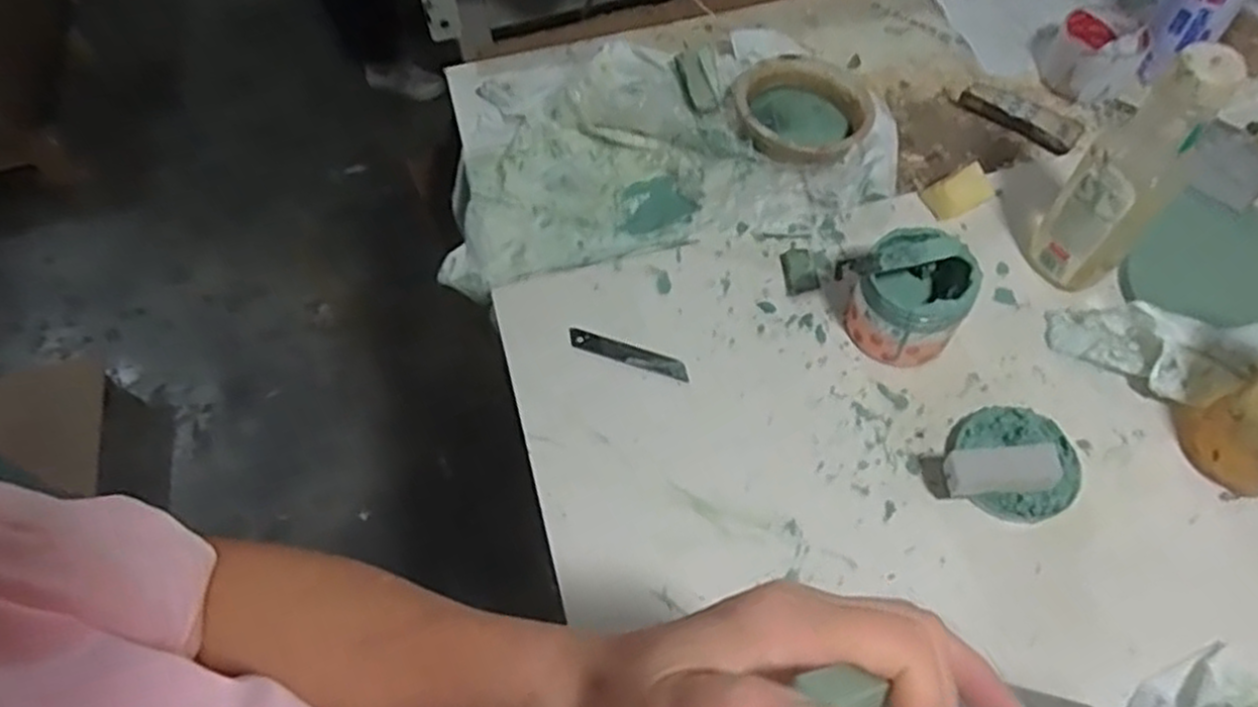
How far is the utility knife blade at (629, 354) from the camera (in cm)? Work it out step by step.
Edges: (569, 335), (687, 373)
Real size ≈ 9.8 cm
Size in pixels = √((687 − 569)² + (373 − 335)²) = 124 px
Focal length ≈ 780 px
Distance from the camera = focal length × real size / size in pixels = 780 × 9.8 / 124 = 61.6 cm
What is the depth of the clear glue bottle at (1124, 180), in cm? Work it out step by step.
Edges: (1236, 51), (1045, 278)
Real size ≈ 21.2 cm
Size in pixels = √((1236 − 1045)² + (278 − 51)²) = 297 px
Distance from the camera = focal length × real size / size in pixels = 780 × 21.2 / 297 = 55.7 cm
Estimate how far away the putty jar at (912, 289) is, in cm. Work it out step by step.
Edges: (944, 231), (882, 363)
Real size ≈ 11.0 cm
Size in pixels = √((944 − 882)² + (363 − 231)²) = 146 px
Distance from the camera = focal length × real size / size in pixels = 780 × 11.0 / 146 = 58.8 cm
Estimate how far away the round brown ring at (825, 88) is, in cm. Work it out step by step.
Edges: (734, 105), (876, 105)
Real size ≈ 13.2 cm
Size in pixels = 876 − 734 = 142 px
Distance from the camera = focal length × real size / size in pixels = 780 × 13.2 / 142 = 72.5 cm
